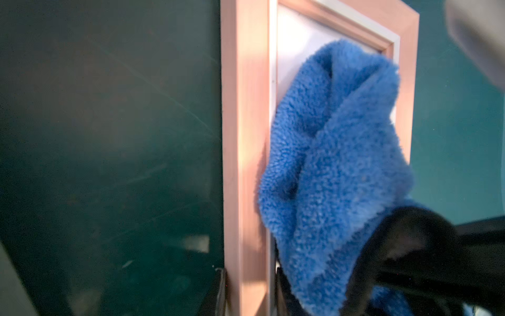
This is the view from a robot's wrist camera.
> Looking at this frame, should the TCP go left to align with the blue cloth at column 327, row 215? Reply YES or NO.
NO
